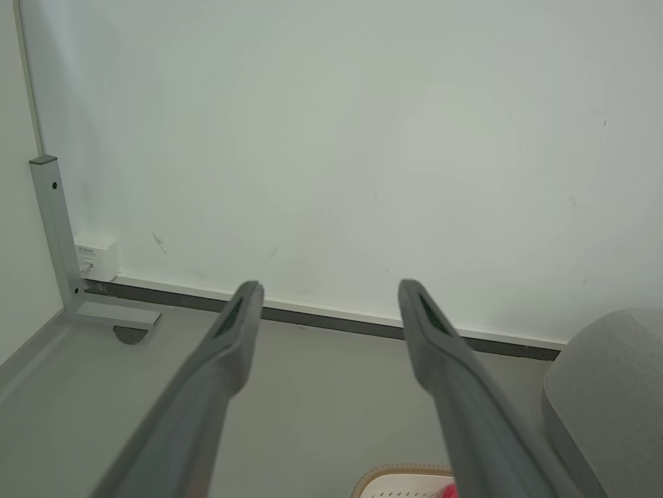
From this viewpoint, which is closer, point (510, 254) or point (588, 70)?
point (588, 70)

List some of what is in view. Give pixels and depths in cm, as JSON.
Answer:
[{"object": "white wall", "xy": [364, 138], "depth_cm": 67.0}, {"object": "seat", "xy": [653, 395], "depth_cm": 46.6}]

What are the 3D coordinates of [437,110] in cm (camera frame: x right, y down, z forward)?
(20.1, -26.2, 64.7)

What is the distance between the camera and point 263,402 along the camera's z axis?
2.122 feet

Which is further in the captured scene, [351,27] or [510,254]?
[510,254]

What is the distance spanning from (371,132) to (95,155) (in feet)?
1.872

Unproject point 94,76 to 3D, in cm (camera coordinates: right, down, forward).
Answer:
(-44.7, -32.7, 61.7)

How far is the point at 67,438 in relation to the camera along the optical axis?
0.509m

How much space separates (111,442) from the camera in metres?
0.520

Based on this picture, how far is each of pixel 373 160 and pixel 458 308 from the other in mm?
436

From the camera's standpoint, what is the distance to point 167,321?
791mm

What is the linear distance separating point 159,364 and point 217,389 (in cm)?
72.1

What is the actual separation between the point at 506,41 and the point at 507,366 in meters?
0.745

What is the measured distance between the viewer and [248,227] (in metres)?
0.751

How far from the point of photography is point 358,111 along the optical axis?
64.8 cm

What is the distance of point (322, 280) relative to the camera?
32.02 inches

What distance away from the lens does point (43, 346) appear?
0.638m
